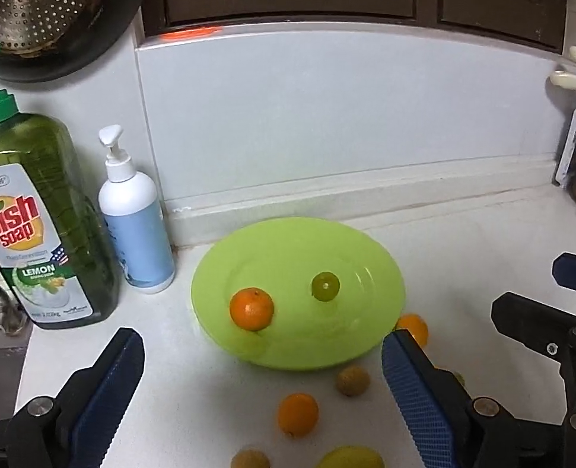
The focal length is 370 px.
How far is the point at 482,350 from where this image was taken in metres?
0.316

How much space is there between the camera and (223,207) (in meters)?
0.447

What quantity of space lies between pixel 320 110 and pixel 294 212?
13.4 cm

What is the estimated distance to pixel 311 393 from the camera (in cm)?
29.1

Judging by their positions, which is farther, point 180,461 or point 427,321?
point 427,321

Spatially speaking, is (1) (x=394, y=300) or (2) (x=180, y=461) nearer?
(2) (x=180, y=461)

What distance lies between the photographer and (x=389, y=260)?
39.8cm

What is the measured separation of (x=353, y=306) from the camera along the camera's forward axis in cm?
36.1

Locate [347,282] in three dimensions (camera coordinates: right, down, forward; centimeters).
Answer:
(6.5, 5.2, 39.1)

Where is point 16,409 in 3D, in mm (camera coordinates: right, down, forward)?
(-260, 172, 250)

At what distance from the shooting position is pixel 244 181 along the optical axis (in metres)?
0.442

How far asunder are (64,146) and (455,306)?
0.423m

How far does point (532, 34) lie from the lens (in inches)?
19.25

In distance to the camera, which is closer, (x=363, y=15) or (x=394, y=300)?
(x=394, y=300)

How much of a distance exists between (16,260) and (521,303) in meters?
0.373

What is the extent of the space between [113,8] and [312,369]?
0.368 m

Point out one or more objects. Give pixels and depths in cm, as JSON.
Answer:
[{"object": "plate", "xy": [362, 249], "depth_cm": 41.9}, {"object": "lime", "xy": [325, 287], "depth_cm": 36.0}]

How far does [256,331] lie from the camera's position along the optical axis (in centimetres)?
33.4
